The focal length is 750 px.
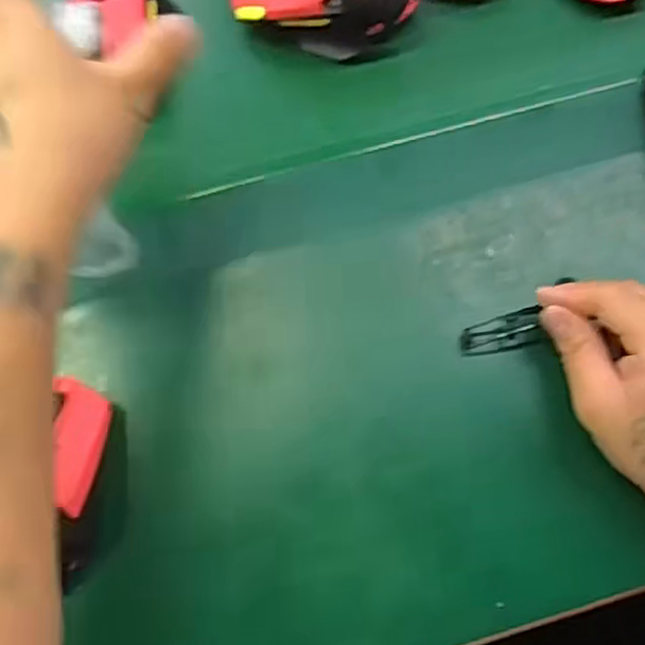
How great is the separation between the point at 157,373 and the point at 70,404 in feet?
0.256

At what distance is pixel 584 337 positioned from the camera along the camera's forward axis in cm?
39.3

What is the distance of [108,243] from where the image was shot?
402 mm

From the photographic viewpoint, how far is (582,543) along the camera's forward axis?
391 mm

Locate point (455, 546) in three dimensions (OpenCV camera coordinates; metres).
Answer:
(0.074, 0.125, 0.401)

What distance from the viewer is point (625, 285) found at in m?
0.385

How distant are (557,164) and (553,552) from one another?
240mm

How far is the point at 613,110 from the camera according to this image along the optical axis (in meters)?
0.475

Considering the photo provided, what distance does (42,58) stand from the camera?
0.329 meters

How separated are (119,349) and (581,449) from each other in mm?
285

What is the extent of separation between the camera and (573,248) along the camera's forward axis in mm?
452

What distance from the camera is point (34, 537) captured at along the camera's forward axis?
11.76 inches

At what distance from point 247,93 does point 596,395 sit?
306 mm

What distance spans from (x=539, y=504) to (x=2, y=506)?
0.881 feet

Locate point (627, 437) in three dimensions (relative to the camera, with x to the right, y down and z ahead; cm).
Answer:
(15.8, 6.0, 37.3)

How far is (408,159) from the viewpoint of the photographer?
0.486m

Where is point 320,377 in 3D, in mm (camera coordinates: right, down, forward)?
(0, 35, 467)
